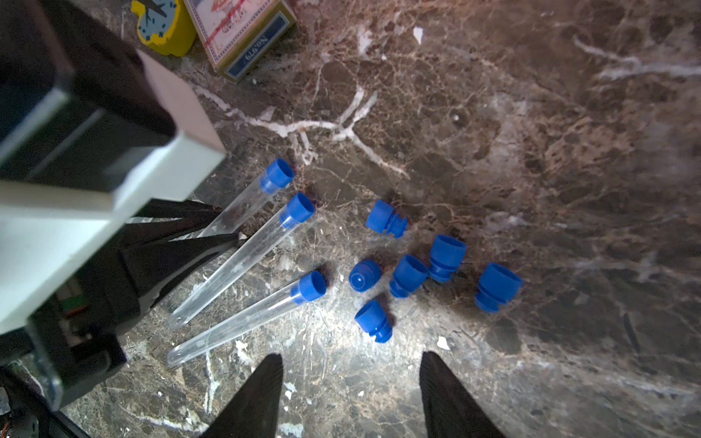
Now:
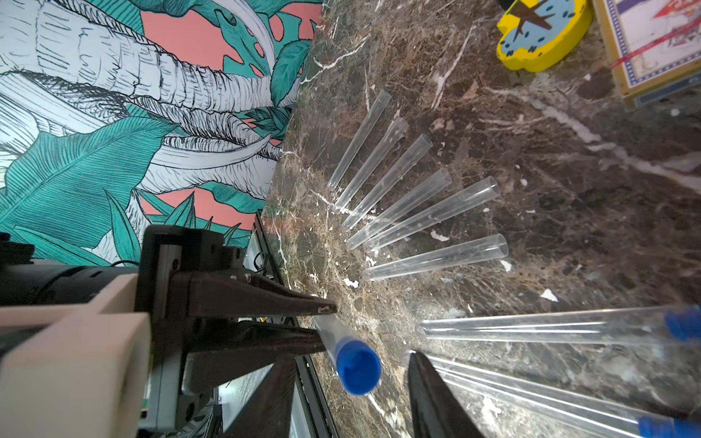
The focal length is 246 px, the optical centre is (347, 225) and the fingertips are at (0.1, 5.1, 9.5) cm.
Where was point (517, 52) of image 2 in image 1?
[152, 37]
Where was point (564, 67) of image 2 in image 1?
[196, 51]
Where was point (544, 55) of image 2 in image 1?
[170, 40]
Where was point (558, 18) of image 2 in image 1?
[168, 8]
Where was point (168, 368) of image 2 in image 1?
out of view
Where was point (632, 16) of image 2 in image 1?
[202, 9]
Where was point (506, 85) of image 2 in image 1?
[166, 70]
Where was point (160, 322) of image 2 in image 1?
out of view
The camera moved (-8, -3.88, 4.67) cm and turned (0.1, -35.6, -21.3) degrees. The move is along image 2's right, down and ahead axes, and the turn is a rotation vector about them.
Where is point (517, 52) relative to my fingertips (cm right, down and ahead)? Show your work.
Same point in image 1: (152, 37)
Lens distortion: small
With the camera's turn undone = (152, 37) rotated by (-0.1, 35.6, 21.3) degrees = (396, 44)
Parallax in x = 396 - 517 = -121 px
Pixels from centre = 396 - 347 = 49 px
Depth = (focal length * move right - pixels from centre * move ahead) / parallax = (246 * (-8) - 49 * 4.67) / (-121) = (-1968 - 228.83) / (-121) = -2196.83 / (-121) = 18.2 cm
Right of the camera ≈ 12.6 cm
Down from the camera ≈ -12.0 cm
From the fingertips = (right, down, depth) - fingertips = (12.6, -12.0, 18.2) - (0.1, 5.1, 9.5) = (12.5, -17.1, 8.7) cm
If I closed now, would that point be between the fingertips? no
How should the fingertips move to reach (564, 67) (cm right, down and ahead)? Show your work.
Same point in image 1: (196, 51)
Lens distortion: small
With the camera's turn undone = (196, 51) rotated by (-0.1, 35.6, 21.3) degrees = (426, 54)
Parallax in x = 426 - 564 = -138 px
Pixels from centre = 426 - 347 = 79 px
Depth = (focal length * move right - pixels from centre * move ahead) / parallax = (246 * (-8) - 79 * 4.67) / (-138) = (-1968 - 368.93) / (-138) = -2336.93 / (-138) = 16.9 cm
Right of the camera ≈ 15.0 cm
Down from the camera ≈ -10.1 cm
From the fingertips = (right, down, depth) - fingertips = (15.0, -10.1, 16.9) - (0.1, 5.1, 9.5) = (14.9, -15.2, 7.4) cm
If I closed now, would that point be between the fingertips? no
